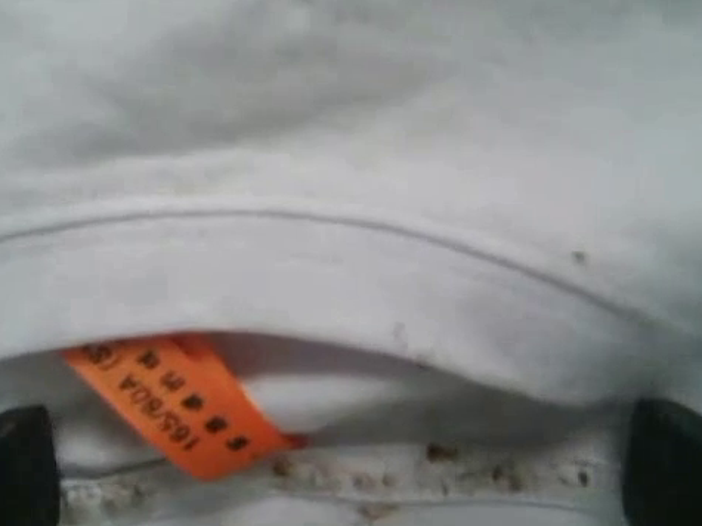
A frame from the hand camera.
* **the T-shirt located at 470,192 left/right of gripper:** Right
* **the orange tag located at 167,384 separation from fingertips:** 31 millimeters
* **remaining stroke from the fingertips to the T-shirt located at 470,192:** 7 millimeters
* **Gripper-view vertical move to the T-shirt located at 470,192:** Up
